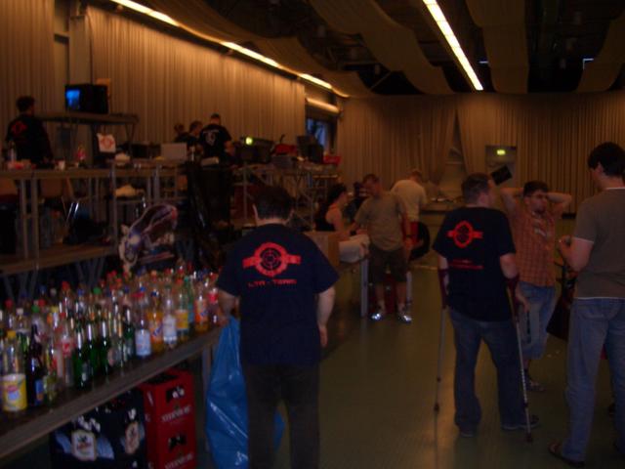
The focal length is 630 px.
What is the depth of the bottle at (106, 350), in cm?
303.8
